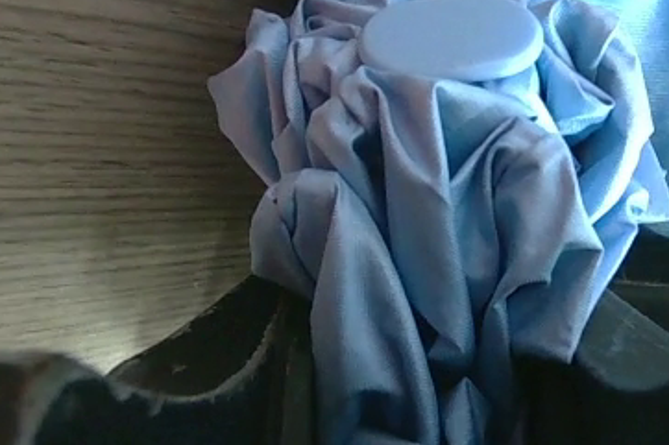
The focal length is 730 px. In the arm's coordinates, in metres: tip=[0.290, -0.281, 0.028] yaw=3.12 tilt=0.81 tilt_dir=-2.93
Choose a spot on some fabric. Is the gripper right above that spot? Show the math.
Fabric: pixel (451, 222)
Spot straight below the gripper: (362, 184)
Offset right in the picture ≈ -0.026 m (measured parallel to the ground, though from here the point appears right of the landing spot)
Offset up in the picture ≈ 0.045 m (measured parallel to the ground, though from here the point appears below the landing spot)
Picture right, in the arm's axes = (cos(yaw), sin(yaw)) = (cos(3.12), sin(3.12)) = (-1.000, 0.022)
Picture up, in the arm's axes = (-sin(yaw), cos(yaw)) = (-0.022, -1.000)
Move = offset right · picture right + offset up · picture up = -0.026 · (-1.000, 0.022) + 0.045 · (-0.022, -1.000) = (0.025, -0.046) m
Goal = tip + move = (0.290, -0.281) + (0.025, -0.046) = (0.315, -0.327) m
Distance to move = √(0.025² + (-0.046)²) = 0.052 m
Lined up (within 0.02 m)? 0.052 ≥ 0.02, so no
